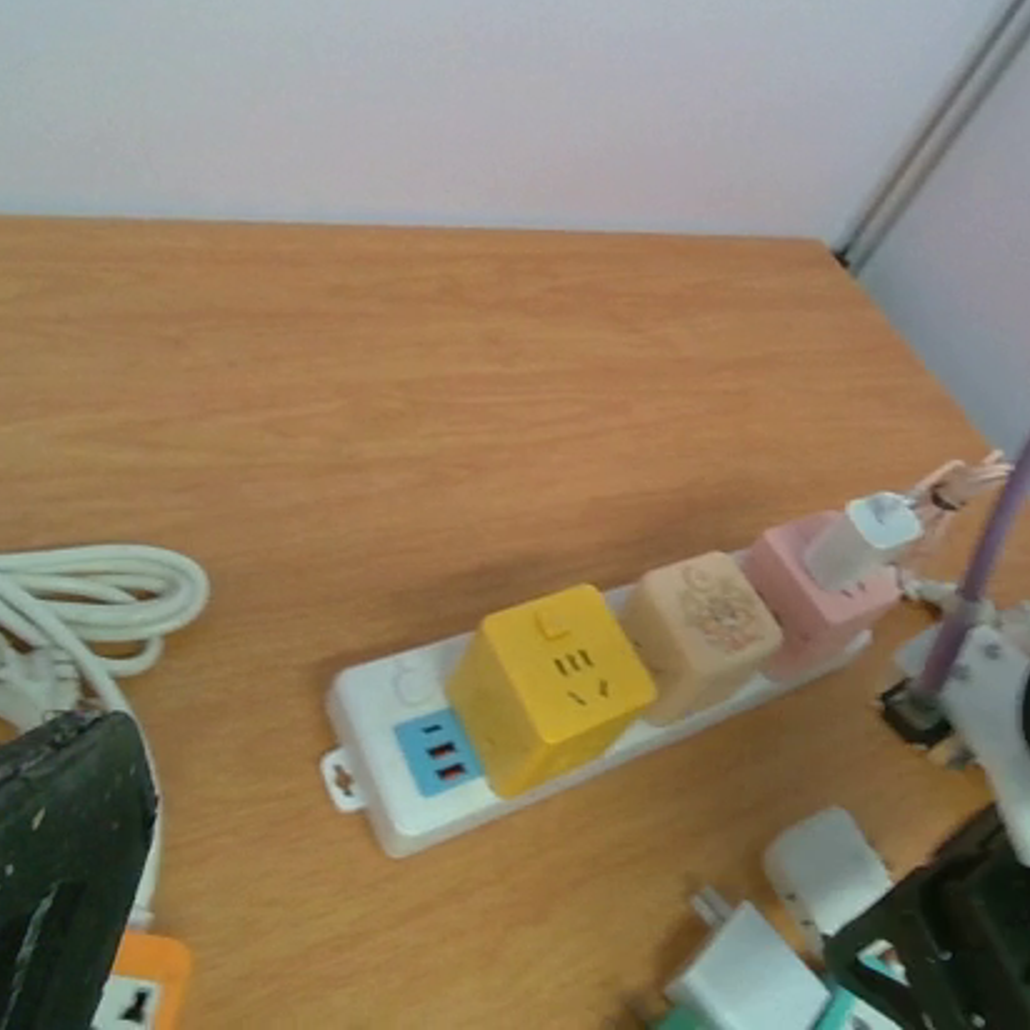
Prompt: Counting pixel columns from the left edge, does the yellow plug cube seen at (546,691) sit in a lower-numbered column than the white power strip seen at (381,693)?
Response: no

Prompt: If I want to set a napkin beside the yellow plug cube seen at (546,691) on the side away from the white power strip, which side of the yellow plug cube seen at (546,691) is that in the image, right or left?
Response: right

